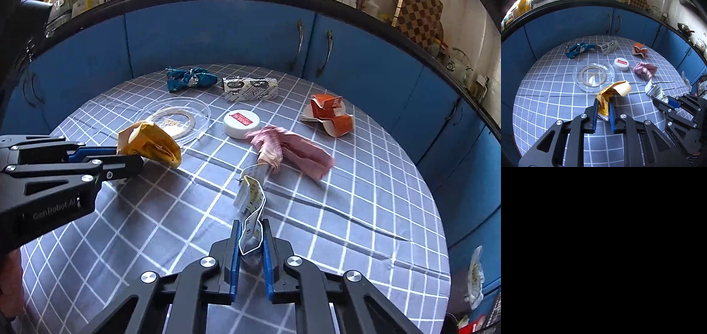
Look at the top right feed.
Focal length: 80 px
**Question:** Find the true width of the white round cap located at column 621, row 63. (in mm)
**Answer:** approximately 40mm

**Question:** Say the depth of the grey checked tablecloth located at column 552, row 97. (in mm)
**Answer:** approximately 132mm

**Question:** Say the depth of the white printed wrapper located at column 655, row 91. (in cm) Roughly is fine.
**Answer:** approximately 14cm

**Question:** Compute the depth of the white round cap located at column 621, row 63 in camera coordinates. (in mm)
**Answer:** approximately 186mm

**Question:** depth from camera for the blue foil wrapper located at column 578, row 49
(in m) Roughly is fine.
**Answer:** approximately 0.20m

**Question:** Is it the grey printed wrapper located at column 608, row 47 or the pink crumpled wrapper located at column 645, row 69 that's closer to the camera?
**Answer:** the pink crumpled wrapper

